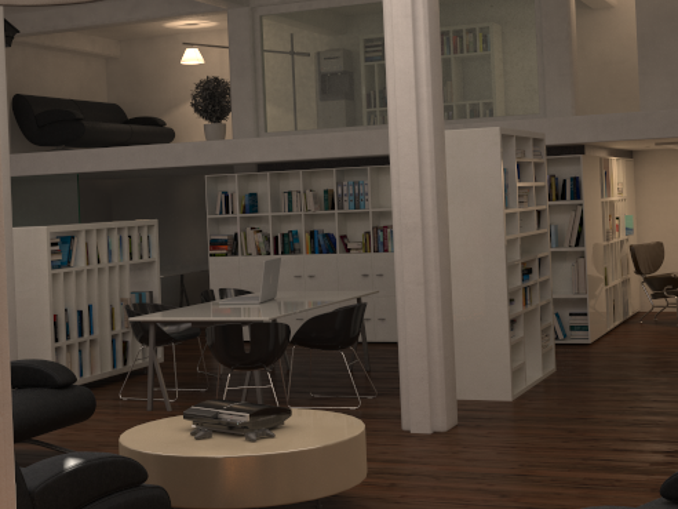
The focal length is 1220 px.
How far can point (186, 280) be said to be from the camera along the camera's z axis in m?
23.3

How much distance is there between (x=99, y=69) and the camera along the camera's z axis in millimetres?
23555

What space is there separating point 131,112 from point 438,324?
14195 mm

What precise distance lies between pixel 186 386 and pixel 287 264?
13.4 ft

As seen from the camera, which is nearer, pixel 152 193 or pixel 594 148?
pixel 594 148

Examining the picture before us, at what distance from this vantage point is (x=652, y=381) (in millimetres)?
13049

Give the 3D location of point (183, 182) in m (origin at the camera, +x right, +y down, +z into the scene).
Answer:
(-2.97, -1.37, 23.26)

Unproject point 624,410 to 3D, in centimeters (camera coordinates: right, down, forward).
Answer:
(263, 143, 1145)

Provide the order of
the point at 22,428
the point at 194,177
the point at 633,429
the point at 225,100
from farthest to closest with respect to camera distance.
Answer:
the point at 194,177 → the point at 225,100 → the point at 633,429 → the point at 22,428

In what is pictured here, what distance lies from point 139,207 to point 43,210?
4551 millimetres

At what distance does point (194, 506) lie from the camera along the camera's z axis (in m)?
7.38

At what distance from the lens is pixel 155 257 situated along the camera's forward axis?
15.3 metres

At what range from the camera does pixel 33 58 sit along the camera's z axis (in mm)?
21575

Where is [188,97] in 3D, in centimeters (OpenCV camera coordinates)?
(-288, -300, 2311)

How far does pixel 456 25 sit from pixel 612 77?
411 cm

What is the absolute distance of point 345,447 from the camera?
7.70 metres

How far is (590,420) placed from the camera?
1104cm

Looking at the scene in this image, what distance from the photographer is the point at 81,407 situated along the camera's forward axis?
10140mm

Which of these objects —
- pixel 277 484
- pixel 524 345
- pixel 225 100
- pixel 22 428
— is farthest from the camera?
pixel 225 100

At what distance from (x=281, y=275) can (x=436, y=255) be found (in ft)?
23.7

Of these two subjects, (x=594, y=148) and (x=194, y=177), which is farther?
(x=194, y=177)

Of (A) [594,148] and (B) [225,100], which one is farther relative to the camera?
(B) [225,100]

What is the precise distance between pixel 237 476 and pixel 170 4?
12626 mm
